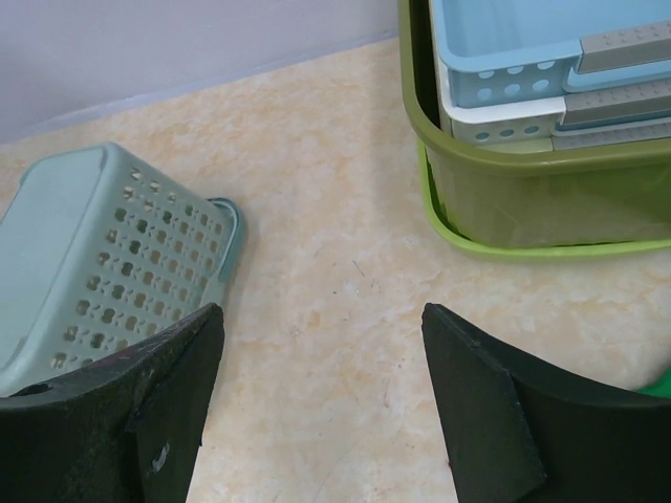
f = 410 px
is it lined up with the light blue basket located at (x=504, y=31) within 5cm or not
no
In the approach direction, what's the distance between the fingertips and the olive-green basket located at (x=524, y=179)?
Estimated 11.7cm.
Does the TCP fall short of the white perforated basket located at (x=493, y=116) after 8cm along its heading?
yes
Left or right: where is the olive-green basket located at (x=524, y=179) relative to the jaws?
right
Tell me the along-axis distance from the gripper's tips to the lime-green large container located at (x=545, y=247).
15.1cm.
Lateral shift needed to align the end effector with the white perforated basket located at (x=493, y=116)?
Estimate: 9.4cm right.
